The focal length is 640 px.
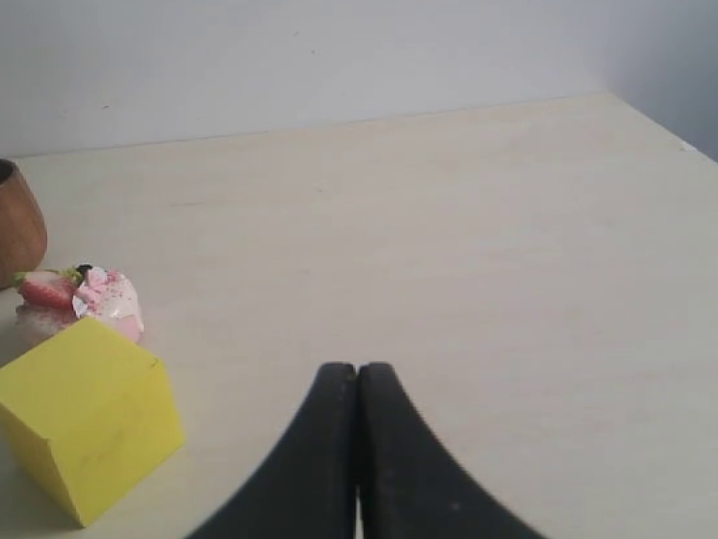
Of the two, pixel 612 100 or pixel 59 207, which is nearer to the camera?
pixel 59 207

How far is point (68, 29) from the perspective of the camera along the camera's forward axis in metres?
0.57

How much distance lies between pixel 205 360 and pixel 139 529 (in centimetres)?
10.7

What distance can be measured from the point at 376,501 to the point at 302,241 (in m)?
0.42

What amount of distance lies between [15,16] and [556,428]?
54.7 cm

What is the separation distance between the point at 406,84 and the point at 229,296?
0.33 m

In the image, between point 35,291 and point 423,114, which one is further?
point 423,114

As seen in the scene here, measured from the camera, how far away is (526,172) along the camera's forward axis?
56.4cm

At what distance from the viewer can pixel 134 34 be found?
58.0 centimetres

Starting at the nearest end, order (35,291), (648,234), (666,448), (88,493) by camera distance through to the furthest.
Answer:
(88,493)
(666,448)
(35,291)
(648,234)

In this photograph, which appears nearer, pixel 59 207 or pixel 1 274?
pixel 1 274

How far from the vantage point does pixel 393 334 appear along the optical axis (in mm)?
402

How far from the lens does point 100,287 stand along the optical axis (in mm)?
379

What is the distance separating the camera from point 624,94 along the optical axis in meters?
0.71

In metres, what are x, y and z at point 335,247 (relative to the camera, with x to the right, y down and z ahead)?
(-0.018, -0.016, 0.481)

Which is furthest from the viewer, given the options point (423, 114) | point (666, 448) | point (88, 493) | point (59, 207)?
point (423, 114)

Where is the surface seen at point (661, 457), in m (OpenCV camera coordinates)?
(0.146, 0.091, 0.323)

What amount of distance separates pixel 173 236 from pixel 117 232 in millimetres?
48

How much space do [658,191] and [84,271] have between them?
1.432ft

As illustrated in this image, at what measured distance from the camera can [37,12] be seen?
556 mm

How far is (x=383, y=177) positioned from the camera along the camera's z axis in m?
0.57

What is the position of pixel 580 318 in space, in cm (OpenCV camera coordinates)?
(13.8, 3.0, 40.8)

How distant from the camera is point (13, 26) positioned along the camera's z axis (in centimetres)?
55.9
